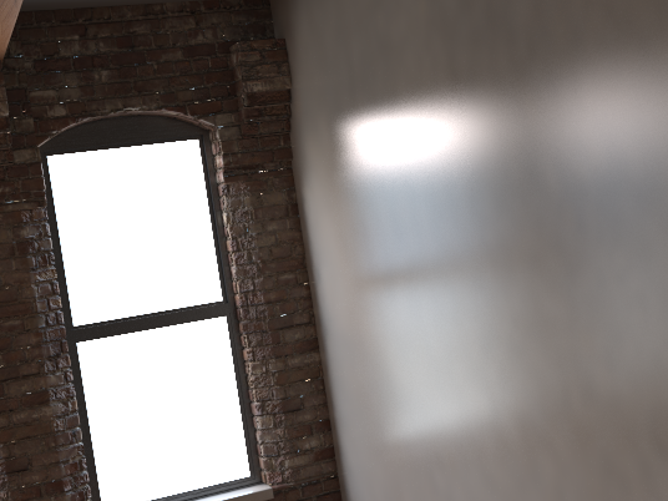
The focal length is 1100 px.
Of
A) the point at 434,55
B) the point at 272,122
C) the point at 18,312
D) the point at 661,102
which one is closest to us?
the point at 661,102

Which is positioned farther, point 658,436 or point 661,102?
point 658,436

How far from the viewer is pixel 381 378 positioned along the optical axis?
543cm

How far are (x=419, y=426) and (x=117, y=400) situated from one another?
1.86 meters

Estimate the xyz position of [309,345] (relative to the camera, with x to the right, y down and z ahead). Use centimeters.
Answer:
(-13, 54, 626)

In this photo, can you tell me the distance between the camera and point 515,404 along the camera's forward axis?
4.15m

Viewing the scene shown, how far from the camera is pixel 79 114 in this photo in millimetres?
5831

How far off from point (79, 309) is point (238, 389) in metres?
0.98

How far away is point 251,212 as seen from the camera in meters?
6.18

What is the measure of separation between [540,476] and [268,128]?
2.79 meters

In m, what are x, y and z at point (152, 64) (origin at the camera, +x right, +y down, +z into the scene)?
(-0.96, -0.99, 5.97)

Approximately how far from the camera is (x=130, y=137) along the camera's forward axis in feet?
20.1

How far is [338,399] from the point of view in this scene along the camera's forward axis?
6.11 metres

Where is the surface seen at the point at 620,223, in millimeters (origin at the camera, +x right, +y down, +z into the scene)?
(874, -82, 3320)

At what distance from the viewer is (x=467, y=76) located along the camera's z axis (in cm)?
411

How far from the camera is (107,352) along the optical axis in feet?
19.9

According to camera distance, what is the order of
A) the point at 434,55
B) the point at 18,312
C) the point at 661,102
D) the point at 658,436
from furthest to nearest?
the point at 18,312, the point at 434,55, the point at 658,436, the point at 661,102

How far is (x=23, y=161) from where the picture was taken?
574cm

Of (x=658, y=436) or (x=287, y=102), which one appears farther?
(x=287, y=102)

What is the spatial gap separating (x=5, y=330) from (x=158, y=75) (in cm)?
154

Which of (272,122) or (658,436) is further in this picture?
(272,122)

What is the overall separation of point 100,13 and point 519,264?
2.99m

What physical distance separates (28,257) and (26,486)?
3.82 ft
